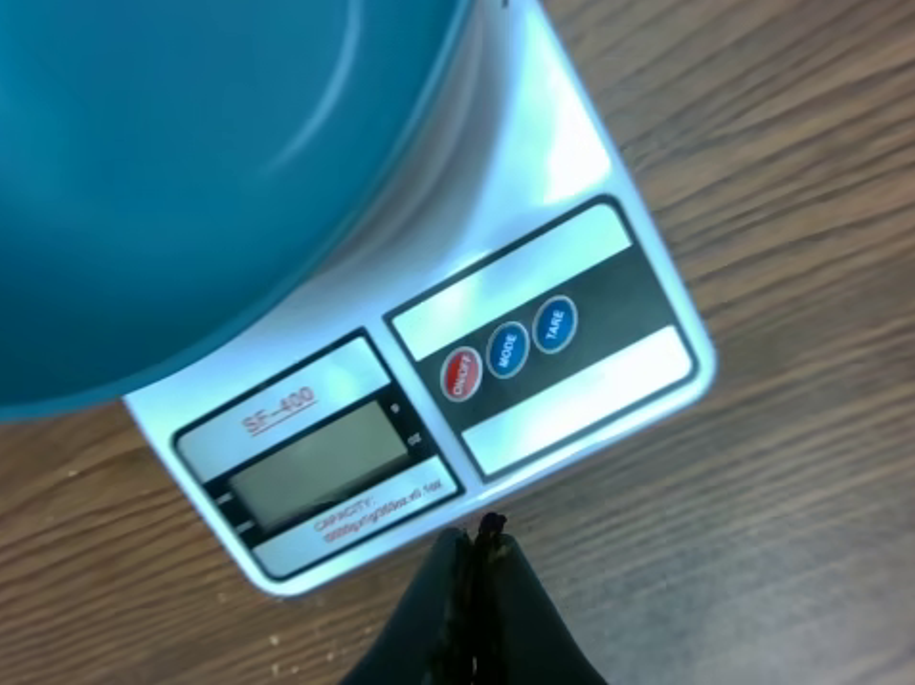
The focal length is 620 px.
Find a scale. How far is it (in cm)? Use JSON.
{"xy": [544, 360], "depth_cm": 16.6}
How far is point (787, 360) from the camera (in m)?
0.178
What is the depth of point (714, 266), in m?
0.176
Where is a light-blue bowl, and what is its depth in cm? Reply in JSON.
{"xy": [119, 169], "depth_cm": 14.9}
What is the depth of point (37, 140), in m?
0.148
